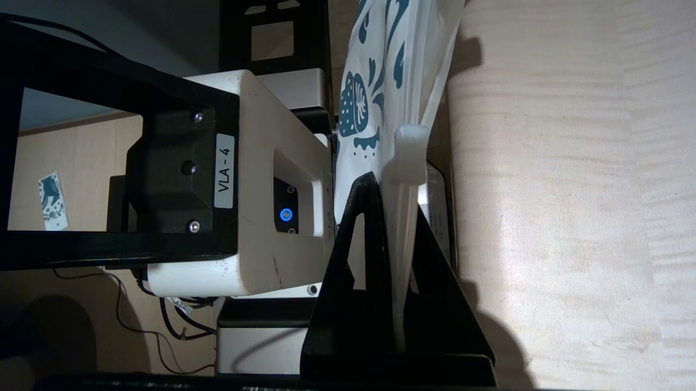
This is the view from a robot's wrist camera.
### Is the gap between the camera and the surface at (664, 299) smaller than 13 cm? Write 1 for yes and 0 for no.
0

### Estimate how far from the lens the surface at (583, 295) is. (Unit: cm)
The depth is 26.3 cm.

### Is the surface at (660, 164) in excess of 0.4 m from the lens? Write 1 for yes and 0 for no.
0

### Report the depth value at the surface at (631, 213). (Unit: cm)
About 26.4 cm from the camera.

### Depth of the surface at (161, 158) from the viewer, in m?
Depth: 0.185 m.

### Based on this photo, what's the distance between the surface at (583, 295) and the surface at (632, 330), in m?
It comes to 0.038 m.

